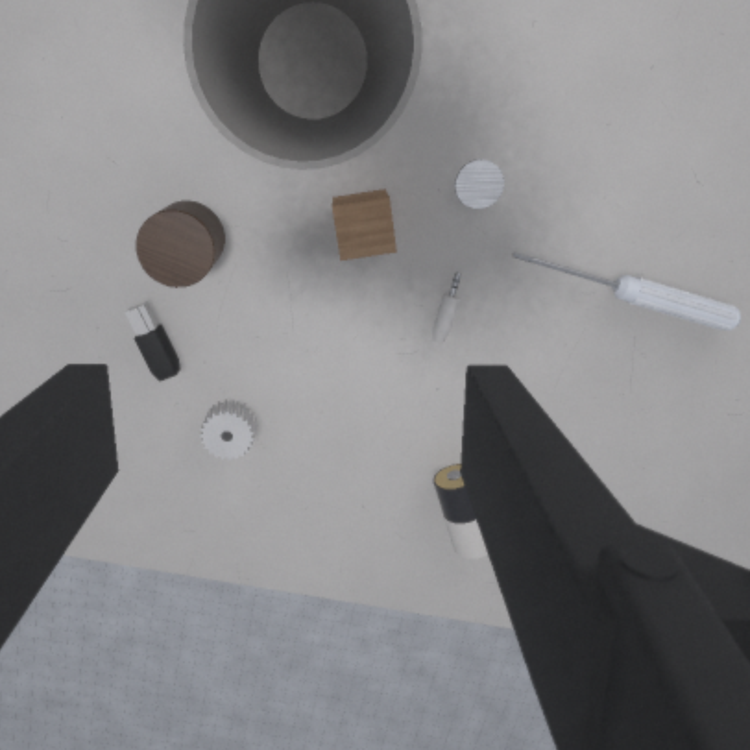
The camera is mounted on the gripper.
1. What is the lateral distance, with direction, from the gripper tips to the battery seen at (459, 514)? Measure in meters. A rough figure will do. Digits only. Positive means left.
-0.08
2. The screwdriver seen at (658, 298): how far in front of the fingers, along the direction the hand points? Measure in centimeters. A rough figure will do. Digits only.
23
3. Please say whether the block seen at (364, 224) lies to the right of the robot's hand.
yes
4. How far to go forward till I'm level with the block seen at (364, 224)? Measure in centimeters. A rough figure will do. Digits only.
21
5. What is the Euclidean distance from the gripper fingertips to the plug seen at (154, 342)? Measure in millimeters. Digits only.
258
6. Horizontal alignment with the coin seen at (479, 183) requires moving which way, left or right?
right
